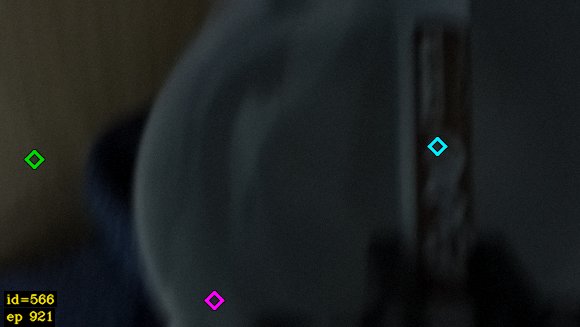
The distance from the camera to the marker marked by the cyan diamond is 0.162 metres.
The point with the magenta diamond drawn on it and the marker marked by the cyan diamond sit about 0.062 metres from each other.
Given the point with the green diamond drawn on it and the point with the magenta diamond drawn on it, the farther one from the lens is the point with the green diamond drawn on it.
